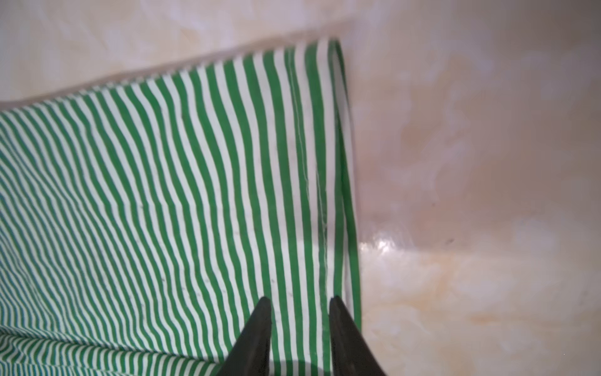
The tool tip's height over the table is 0.033 metres.
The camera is 0.104 metres above the table.
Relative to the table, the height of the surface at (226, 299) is 0.000 metres.
